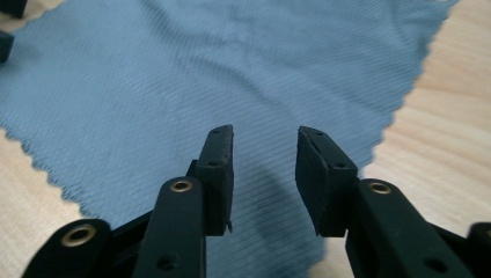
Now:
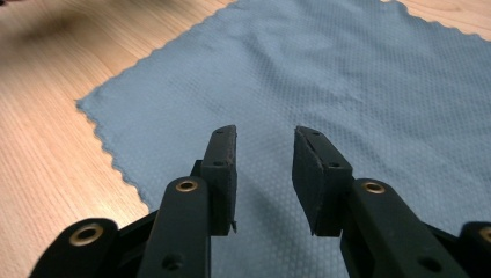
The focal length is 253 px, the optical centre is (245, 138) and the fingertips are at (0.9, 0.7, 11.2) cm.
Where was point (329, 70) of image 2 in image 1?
[220, 16]
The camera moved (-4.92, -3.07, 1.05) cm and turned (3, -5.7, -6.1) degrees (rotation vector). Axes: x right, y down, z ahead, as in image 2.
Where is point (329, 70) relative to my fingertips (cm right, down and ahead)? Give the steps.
Match in image 1: (220, 16)
Lens distortion: small
With the camera's turn undone = (220, 16) rotated by (-3, 5.7, 6.1) degrees = (258, 32)
Shift in x = 258 - 329 = -71 px
Pixels from centre = 258 - 245 = 13 px
Depth = (focal length * move right - pixels from centre * move ahead) / shift = (253 * (-4.92) - 13 * 1.05) / (-71) = (-1244.76 - 13.65) / (-71) = -1258.41 / (-71) = 17.7 cm
Right of the camera = (x - centre x) * depth / focal length = (329 - 245) * 17.7 / 253 = 5.9 cm
Down from the camera = (y - centre y) * depth / focal length = (70 - 138) * 17.7 / 253 = -4.8 cm
From the fingertips = (right, down, depth) - fingertips = (5.9, -4.8, 17.7) - (0.9, 0.7, 11.2) = (5.0, -5.5, 6.5) cm
Between the fingers? no
